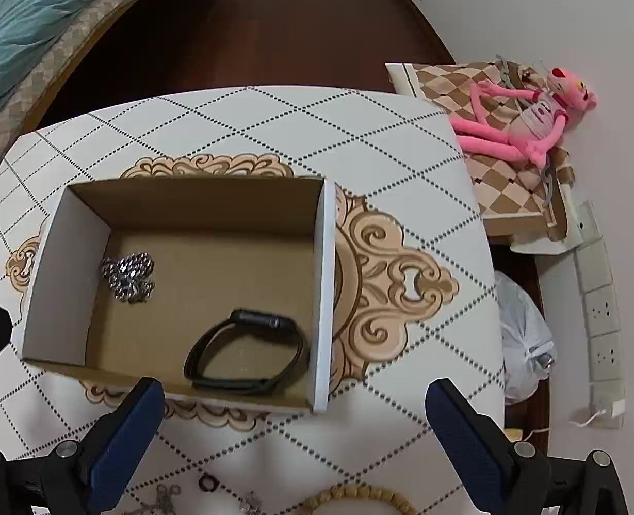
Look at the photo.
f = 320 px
depth reading for pixel (115, 167) = 25.1 centimeters
proximity winner pixel (149, 219) vs pixel (421, 106) = pixel (149, 219)
distance camera to pixel (112, 408) = 17.5 centimeters
pixel (130, 229) depth = 22.2 centimeters
